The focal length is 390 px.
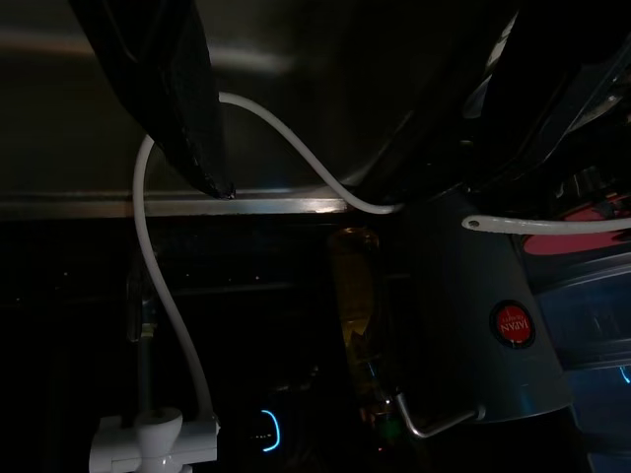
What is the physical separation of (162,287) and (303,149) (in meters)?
0.215

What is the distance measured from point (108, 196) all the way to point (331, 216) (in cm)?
25.7

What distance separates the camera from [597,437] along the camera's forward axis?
461mm

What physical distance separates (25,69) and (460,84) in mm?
446

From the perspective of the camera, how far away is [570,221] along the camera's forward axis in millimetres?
317

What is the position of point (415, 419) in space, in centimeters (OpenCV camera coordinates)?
(8.4, 14.9, 32.5)

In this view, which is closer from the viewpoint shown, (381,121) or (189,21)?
(189,21)

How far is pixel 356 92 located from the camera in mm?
431

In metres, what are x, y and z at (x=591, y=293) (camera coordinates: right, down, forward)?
(0.357, 0.066, 0.500)

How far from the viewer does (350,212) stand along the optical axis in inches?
19.57

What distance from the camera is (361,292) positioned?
52.4 cm

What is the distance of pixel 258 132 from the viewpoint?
0.477 metres

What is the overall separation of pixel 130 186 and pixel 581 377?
594mm

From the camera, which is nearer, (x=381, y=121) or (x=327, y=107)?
(x=381, y=121)

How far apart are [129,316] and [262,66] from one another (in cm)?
33.6

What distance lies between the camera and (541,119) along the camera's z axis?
0.073m

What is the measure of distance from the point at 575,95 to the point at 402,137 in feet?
1.059

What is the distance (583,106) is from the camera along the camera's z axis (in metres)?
0.069

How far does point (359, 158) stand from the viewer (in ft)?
1.456

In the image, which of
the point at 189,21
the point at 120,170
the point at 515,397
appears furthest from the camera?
the point at 120,170

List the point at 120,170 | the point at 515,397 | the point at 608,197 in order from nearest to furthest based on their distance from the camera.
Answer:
the point at 608,197
the point at 515,397
the point at 120,170

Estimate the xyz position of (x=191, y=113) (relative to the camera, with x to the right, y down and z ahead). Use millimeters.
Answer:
(-25, -25, 77)

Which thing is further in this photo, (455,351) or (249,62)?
(249,62)
